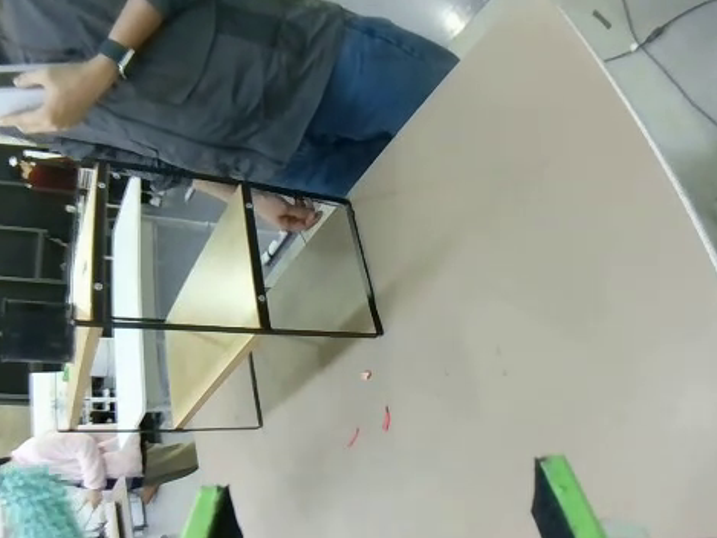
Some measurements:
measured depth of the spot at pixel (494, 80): 54.1 cm
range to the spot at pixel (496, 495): 48.3 cm
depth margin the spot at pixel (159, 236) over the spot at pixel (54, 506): 178.9 cm
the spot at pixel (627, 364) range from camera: 38.9 cm
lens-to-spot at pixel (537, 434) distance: 45.4 cm
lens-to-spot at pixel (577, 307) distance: 43.6 cm
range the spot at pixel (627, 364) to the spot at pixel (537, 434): 11.1 cm
